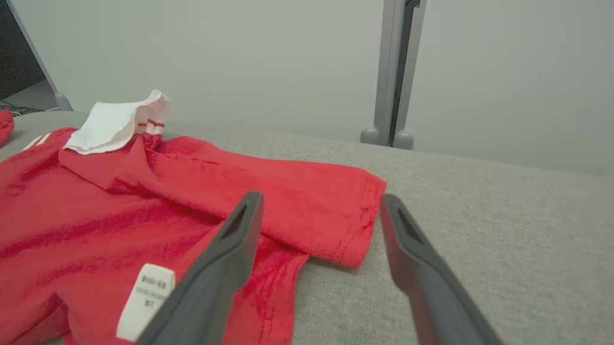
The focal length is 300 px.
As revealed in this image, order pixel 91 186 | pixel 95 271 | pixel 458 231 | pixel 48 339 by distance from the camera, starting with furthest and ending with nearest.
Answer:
pixel 91 186 > pixel 458 231 > pixel 95 271 > pixel 48 339

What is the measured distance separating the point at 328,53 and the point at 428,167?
1.181 feet

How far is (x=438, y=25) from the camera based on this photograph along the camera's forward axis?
47.5 centimetres

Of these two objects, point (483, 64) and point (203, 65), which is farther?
point (203, 65)

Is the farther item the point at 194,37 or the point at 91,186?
the point at 194,37

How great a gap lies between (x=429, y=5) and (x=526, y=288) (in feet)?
1.50

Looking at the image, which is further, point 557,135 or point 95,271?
point 557,135

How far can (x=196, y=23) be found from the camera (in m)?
0.63

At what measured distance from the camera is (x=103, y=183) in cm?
26.8

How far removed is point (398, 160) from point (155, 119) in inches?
10.42

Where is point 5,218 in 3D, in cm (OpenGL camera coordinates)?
(-24.8, -3.8, -24.2)

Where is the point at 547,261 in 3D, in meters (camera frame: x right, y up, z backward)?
(0.164, -0.061, -0.185)

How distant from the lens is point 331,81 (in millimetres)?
594

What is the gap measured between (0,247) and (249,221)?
235 mm

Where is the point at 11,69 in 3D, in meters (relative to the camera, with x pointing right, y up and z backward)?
(-1.628, 0.567, -1.643)

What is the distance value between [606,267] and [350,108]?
48.8 centimetres

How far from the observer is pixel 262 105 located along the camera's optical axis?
685 mm

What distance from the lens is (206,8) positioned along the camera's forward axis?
607 mm

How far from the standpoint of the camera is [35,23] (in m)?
0.81

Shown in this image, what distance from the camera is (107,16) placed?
70.7 centimetres

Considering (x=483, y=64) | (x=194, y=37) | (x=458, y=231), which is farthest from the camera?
(x=194, y=37)

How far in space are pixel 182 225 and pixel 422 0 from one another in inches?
19.15

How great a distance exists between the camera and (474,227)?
215mm
